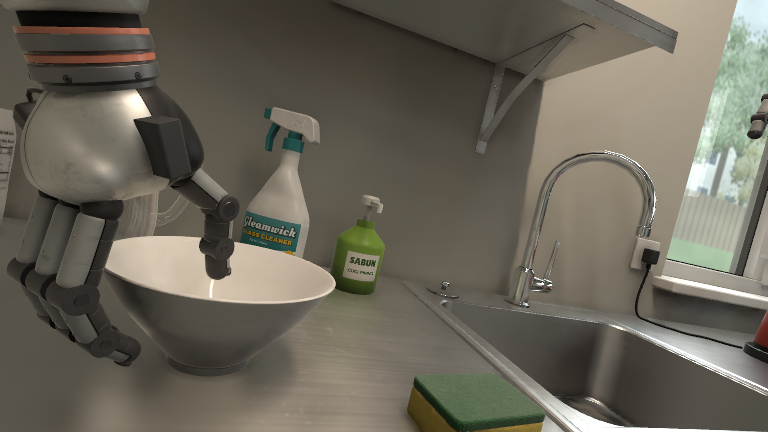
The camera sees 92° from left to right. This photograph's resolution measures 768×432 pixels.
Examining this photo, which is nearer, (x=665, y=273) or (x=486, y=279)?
(x=486, y=279)

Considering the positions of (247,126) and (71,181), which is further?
(247,126)

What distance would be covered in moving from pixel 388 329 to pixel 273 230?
0.757 feet

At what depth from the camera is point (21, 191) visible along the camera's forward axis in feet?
2.008

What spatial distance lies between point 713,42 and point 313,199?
3.718 feet

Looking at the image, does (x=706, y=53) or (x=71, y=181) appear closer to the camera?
(x=71, y=181)

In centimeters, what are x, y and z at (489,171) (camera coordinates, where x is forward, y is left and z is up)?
(85.3, -24.1, 10.2)

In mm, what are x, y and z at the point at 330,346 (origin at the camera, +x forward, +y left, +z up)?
(407, 58, -142)

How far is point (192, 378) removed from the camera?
294mm

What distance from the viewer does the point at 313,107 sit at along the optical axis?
0.726m

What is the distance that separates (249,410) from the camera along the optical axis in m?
0.271

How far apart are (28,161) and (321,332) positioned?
31.7 centimetres

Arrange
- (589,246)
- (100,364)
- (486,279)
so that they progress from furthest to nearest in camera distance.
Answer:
1. (589,246)
2. (486,279)
3. (100,364)

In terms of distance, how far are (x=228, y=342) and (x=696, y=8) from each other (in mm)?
1312

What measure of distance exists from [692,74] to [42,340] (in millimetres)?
1374

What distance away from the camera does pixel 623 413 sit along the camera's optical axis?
2.564 ft

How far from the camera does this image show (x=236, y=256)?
40.7cm

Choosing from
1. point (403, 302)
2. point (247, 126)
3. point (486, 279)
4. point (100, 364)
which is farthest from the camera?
point (486, 279)

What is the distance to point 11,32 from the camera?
1.916 feet

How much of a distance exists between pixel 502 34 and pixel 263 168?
510 millimetres

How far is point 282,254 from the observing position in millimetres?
415

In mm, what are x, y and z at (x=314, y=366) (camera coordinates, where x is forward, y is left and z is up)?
(356, 66, -143)

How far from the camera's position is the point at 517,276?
81.7cm
